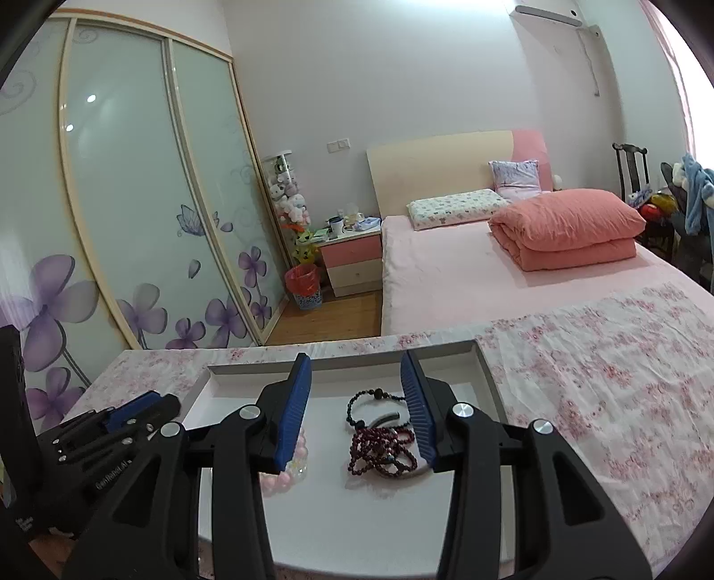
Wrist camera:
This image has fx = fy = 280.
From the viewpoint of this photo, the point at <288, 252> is 227.0 centimeters away.
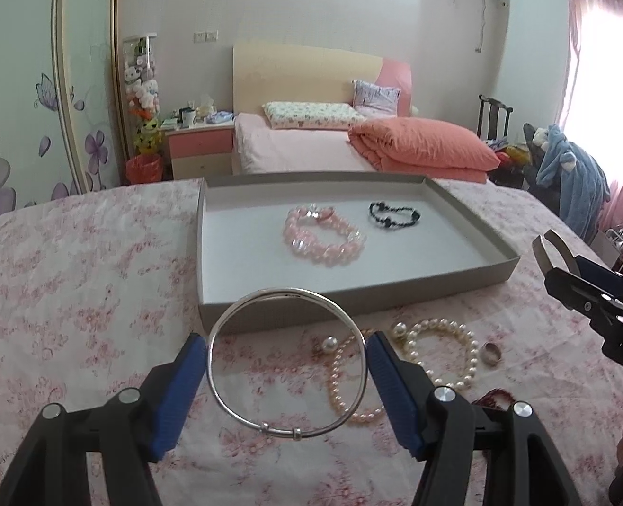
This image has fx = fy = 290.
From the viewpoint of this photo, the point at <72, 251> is 24.9 centimeters away.
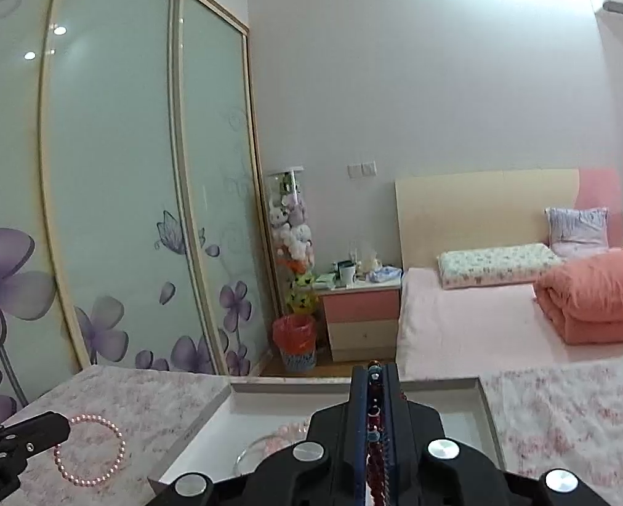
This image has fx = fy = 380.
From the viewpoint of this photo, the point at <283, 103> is 241.1 centimeters away.
